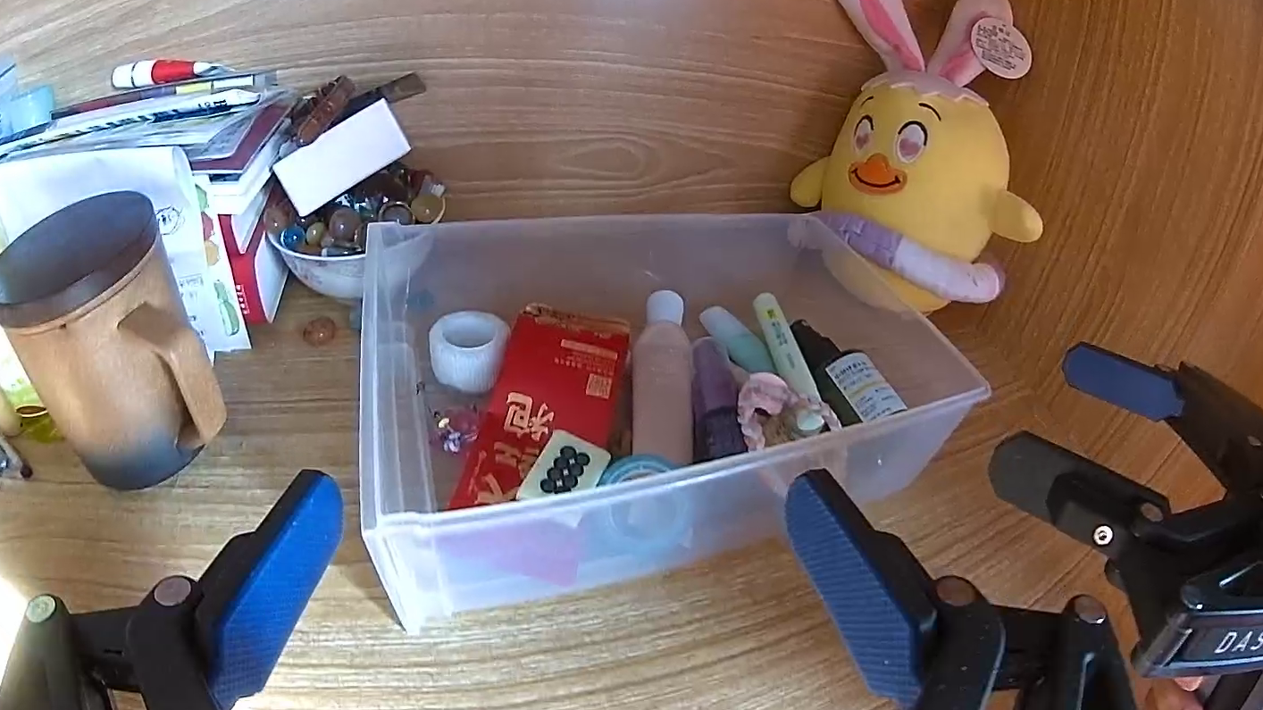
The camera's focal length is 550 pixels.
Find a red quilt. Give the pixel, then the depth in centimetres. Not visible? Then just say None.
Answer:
None
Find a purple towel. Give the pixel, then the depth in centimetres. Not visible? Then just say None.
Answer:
None
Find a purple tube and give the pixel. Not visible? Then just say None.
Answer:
(714, 401)
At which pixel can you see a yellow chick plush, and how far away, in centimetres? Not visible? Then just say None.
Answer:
(919, 191), 29.3 centimetres
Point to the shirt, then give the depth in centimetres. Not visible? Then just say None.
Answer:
None
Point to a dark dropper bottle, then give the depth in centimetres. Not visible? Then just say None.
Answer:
(848, 374), 24.6 centimetres
